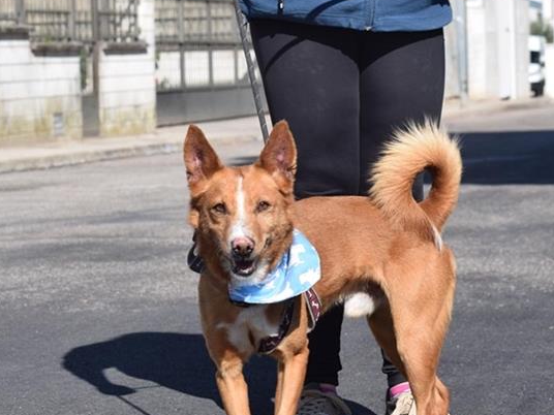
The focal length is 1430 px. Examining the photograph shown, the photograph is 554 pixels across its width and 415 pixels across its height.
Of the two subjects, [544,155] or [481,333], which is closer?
[481,333]

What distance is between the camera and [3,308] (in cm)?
737

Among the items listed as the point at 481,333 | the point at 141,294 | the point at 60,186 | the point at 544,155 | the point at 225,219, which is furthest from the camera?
the point at 544,155

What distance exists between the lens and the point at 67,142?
25.8 m

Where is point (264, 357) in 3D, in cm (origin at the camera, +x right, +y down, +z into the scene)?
(-5, 62, 591)

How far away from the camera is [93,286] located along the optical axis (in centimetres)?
799

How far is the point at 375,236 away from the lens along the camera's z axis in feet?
13.6

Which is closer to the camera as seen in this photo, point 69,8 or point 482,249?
point 482,249

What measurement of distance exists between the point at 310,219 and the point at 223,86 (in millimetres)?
32439

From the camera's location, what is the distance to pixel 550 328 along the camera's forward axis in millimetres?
6525

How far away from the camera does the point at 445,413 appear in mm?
4192

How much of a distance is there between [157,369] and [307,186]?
1.50 m

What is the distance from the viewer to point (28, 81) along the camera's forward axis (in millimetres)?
25114

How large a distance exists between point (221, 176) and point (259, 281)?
303 mm

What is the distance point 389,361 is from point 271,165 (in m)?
1.06

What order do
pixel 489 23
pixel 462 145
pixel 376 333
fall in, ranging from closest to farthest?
pixel 376 333
pixel 462 145
pixel 489 23

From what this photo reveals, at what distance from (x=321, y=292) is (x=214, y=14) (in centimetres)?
3263

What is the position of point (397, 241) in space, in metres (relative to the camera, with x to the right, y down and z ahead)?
(0.35, 0.10, 4.14)

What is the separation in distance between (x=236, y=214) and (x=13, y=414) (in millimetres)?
1650

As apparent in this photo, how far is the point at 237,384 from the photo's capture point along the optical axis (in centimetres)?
377

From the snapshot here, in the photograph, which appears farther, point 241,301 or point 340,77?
point 340,77

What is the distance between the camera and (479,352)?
593cm

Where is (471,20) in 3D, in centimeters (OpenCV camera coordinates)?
(805, -775, 5939)
